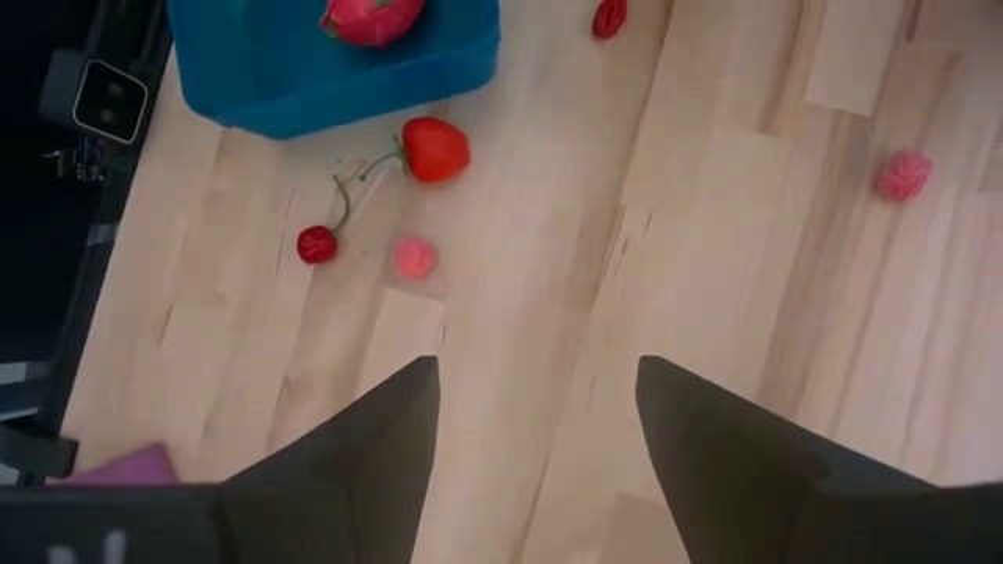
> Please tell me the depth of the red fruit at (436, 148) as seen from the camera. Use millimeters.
309 mm
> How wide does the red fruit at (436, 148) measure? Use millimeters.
40 mm
